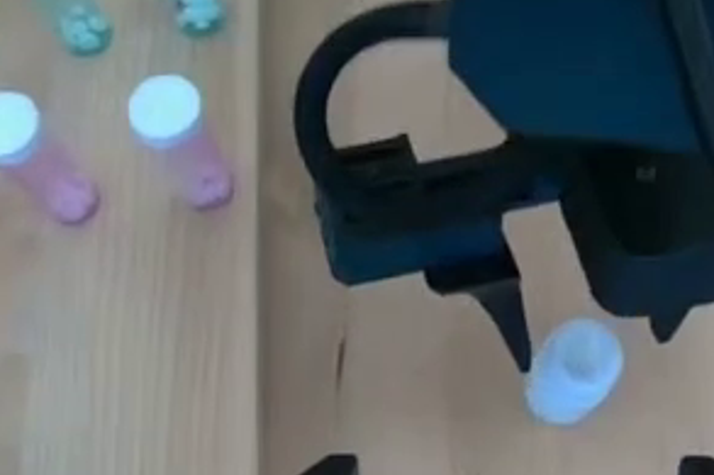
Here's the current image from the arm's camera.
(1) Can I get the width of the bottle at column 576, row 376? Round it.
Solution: about 4 cm
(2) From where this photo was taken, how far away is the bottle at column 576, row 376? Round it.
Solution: about 32 cm
